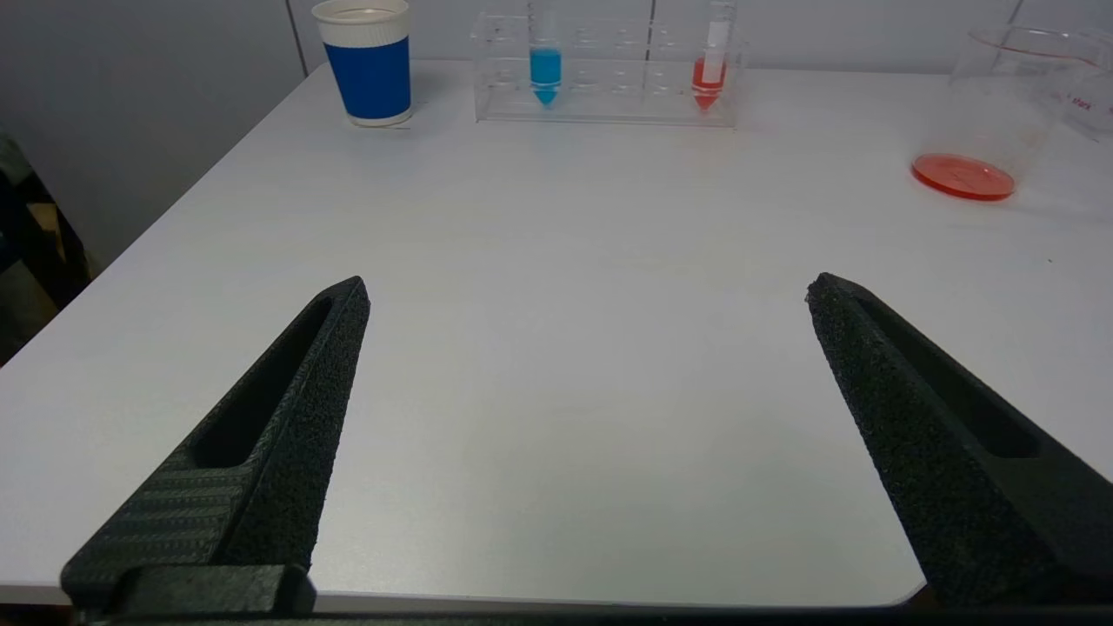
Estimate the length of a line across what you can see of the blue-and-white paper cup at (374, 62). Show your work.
Physical size ≈ 6.4 cm
Opposite edges: (331, 63), (409, 62)
Size in the image = √((409 - 331)² + (63 - 62)²) = 78 px
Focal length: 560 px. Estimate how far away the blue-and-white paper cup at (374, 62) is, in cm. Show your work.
Distance = focal length · physical size / size in the image = 560 · 6.4 / 78 = 45.9 cm
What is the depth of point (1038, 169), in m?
0.460
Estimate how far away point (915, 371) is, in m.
0.089
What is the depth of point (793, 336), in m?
0.309
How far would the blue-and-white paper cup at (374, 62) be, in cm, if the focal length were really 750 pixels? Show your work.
Distance = focal length · physical size / size in the image = 750 · 6.4 / 78 = 61.5 cm
